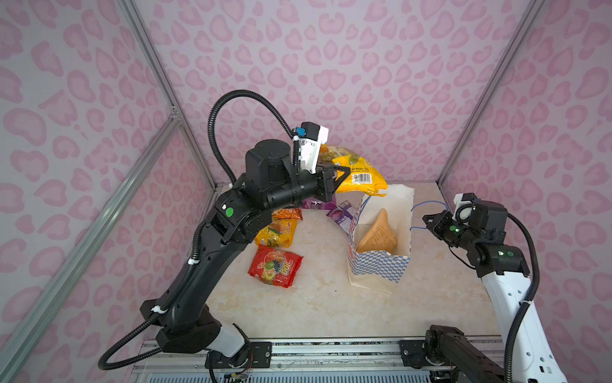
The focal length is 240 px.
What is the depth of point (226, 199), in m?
0.384
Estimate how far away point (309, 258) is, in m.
0.966
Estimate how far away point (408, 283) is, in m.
0.900
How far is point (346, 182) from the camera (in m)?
0.516
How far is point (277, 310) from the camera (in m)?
0.841
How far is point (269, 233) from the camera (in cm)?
96.3
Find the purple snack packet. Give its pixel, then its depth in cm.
(344, 214), 106.7 cm
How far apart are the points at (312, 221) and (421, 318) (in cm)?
55.2
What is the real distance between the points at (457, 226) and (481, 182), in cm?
53.6
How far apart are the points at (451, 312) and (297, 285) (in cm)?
55.4
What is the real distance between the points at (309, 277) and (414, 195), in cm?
48.7
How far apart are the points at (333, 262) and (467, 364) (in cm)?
51.8
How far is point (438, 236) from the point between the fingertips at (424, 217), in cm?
9.9
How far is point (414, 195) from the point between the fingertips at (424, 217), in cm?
10.5
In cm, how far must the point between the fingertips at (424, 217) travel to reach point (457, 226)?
13.3
